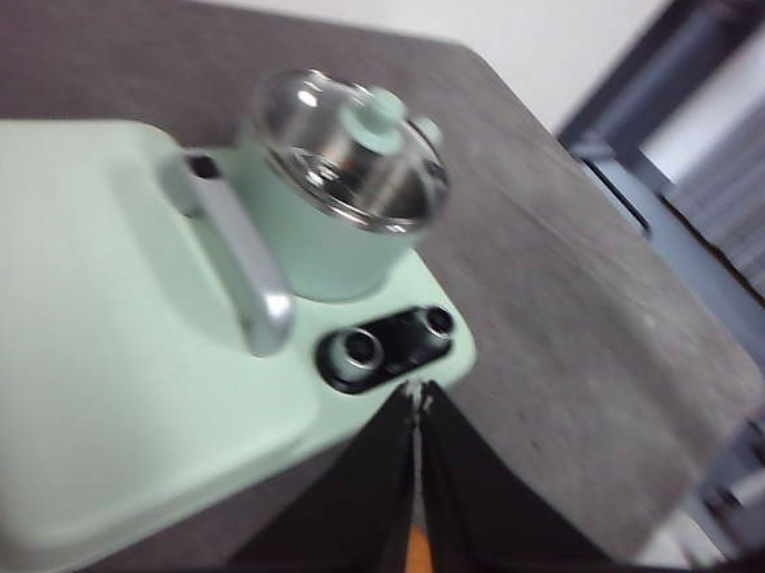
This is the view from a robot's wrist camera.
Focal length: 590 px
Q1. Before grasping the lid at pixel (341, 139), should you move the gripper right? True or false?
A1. false

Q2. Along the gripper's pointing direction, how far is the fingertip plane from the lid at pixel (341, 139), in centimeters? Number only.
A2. 32.8

